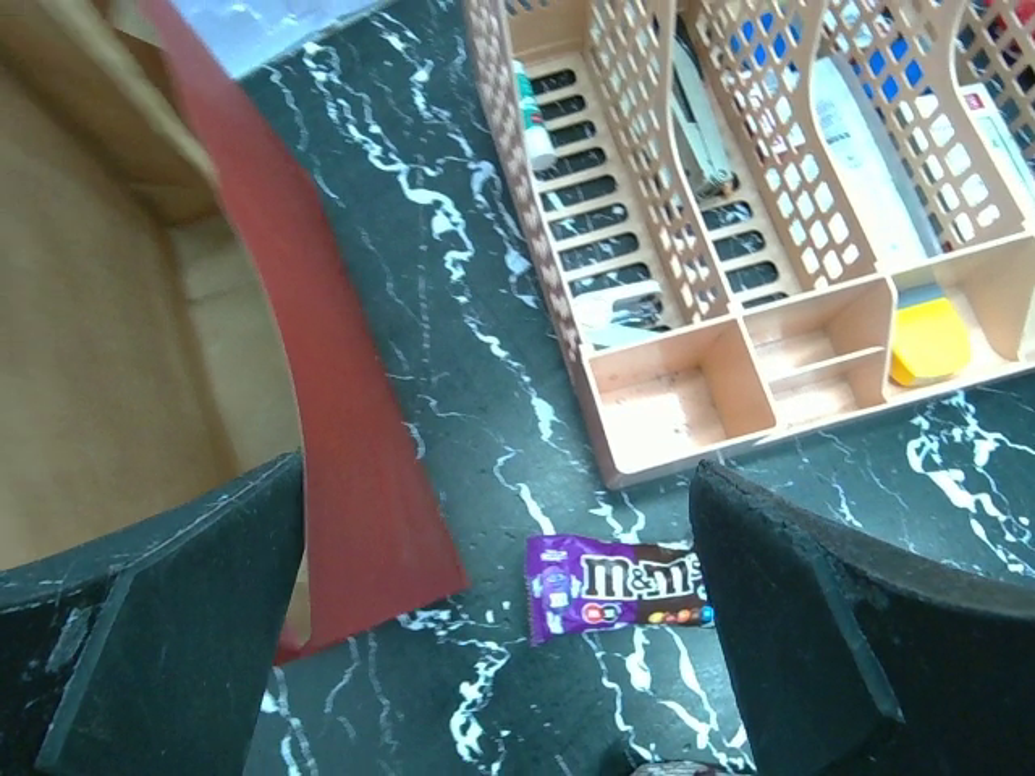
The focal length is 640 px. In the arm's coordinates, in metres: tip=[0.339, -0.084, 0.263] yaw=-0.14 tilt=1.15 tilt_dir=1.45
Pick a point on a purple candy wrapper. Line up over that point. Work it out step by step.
Purple candy wrapper: pixel (587, 582)
Where the gripper would land: (524, 534)
Error right in the picture: about 0.037 m
Error up in the picture: about -0.028 m
Picture right, in the arm's axes = (cos(yaw), sin(yaw)) = (cos(-0.14), sin(-0.14)) = (0.990, -0.140)
Picture up, in the arm's axes = (-sin(yaw), cos(yaw)) = (0.140, 0.990)
Move = error right * picture right + error up * picture up = 0.037 * (0.990, -0.140) + (-0.028) * (0.140, 0.990) = (0.033, -0.033) m
Goal = tip + move = (0.339, -0.084) + (0.033, -0.033) = (0.372, -0.117) m
Length of the move = sqrt(0.033^2 + (-0.033)^2) = 0.047 m
Already lined up (within 0.02 m)? 0.047 >= 0.02, so no
